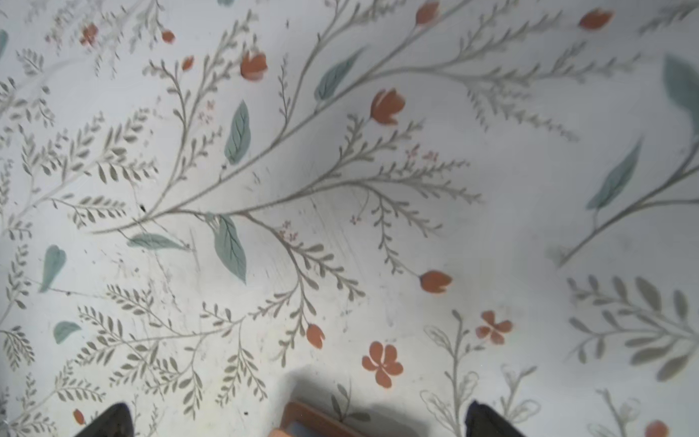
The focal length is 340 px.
Q1. Is the point at column 105, row 32 in front of the point at column 211, row 275, as seen from the camera? (yes/no)
A1. no

Q2. Of the two, the point at column 24, row 303 and the point at column 257, row 380, which is closest to the camera? Answer in a sentence.
A2. The point at column 257, row 380 is nearer the lens.

Q3. Range to the point at column 536, row 19? (in inches) Tell me briefly.
A3. Roughly 6.0 inches.

